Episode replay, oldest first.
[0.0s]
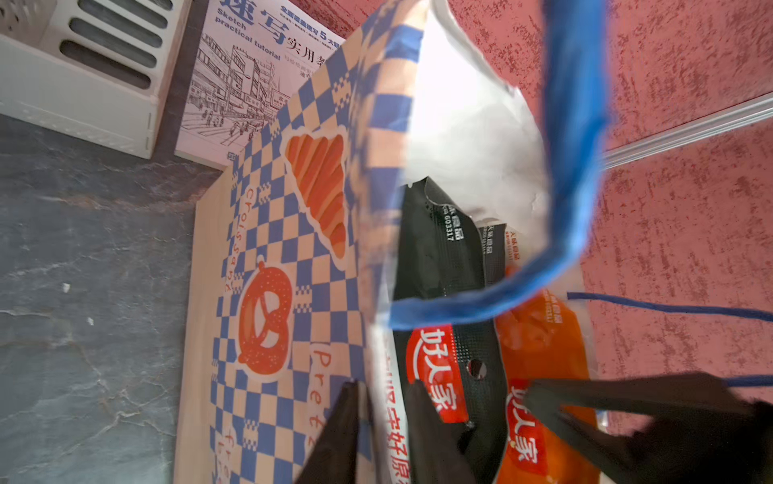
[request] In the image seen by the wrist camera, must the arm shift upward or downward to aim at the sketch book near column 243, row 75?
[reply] Go up to aim at the sketch book near column 243, row 75.
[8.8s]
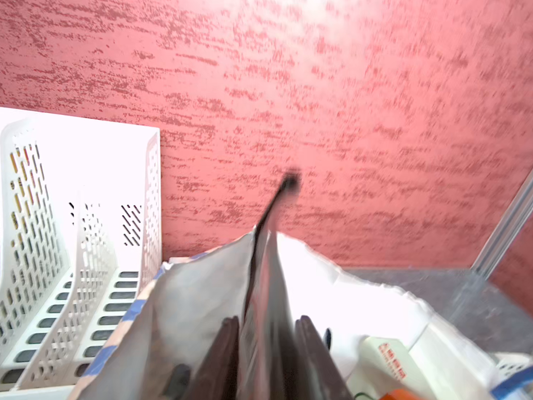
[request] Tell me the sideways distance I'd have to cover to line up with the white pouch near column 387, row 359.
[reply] My estimate is 3.2 inches right.
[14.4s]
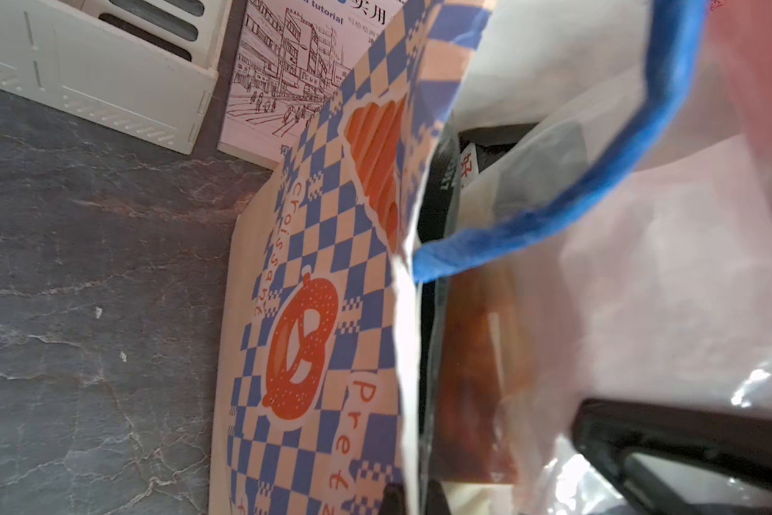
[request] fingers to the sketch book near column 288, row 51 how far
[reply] 14.4 inches away.
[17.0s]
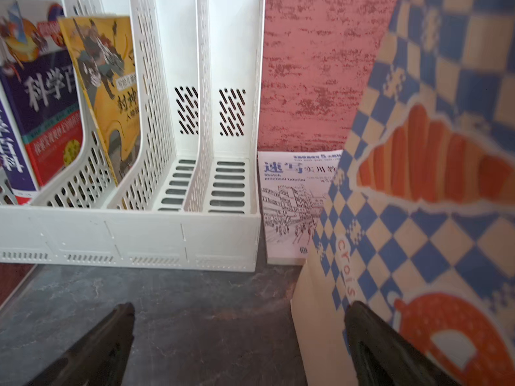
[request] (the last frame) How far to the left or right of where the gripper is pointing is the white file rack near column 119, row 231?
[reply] Around 5.1 inches left.
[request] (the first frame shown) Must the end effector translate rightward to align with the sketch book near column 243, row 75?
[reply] no
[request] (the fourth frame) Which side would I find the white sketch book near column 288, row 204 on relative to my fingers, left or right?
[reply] Right, I think.
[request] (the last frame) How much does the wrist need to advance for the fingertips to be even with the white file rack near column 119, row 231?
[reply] Looks like 5.1 inches.
